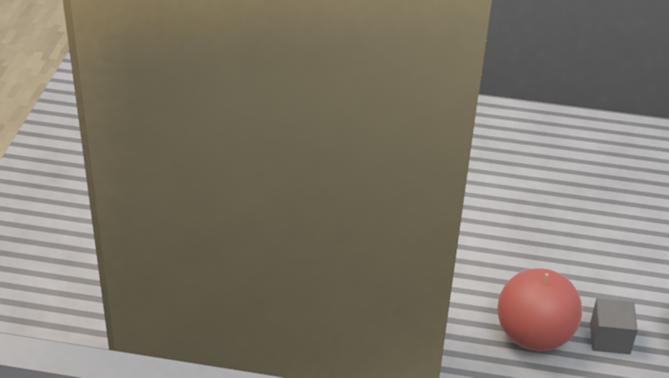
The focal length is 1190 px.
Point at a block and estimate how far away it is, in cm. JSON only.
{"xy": [613, 326], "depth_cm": 116.0}
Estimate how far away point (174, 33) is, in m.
0.68
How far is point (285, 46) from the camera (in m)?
0.70
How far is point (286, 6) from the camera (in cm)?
68.0
